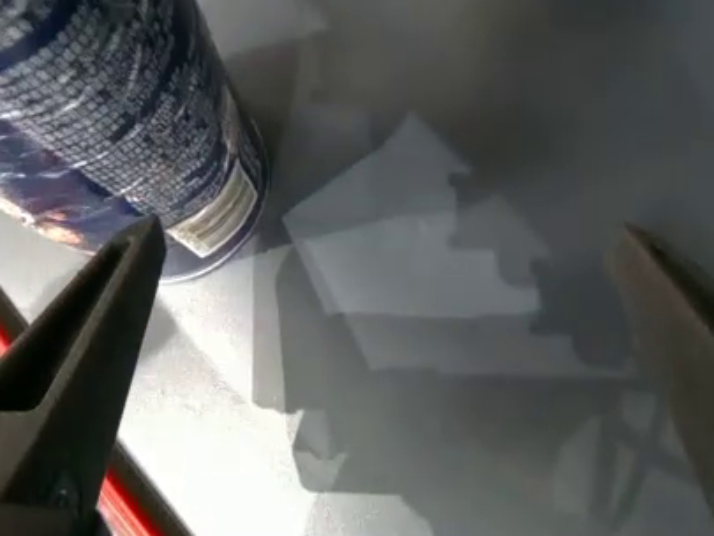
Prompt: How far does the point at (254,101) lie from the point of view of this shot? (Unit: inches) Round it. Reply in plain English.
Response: The point at (254,101) has a depth from the camera of 8 in.

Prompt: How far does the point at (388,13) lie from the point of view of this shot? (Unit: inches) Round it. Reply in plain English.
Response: The point at (388,13) has a depth from the camera of 8 in.

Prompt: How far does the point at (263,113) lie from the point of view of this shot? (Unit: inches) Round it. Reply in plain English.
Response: The point at (263,113) has a depth from the camera of 8 in.

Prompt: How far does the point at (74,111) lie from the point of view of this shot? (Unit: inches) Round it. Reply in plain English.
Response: The point at (74,111) has a depth from the camera of 4 in.

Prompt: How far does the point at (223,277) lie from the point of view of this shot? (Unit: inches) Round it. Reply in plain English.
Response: The point at (223,277) has a depth from the camera of 8 in.

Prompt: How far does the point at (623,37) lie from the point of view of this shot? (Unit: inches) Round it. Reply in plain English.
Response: The point at (623,37) has a depth from the camera of 8 in.

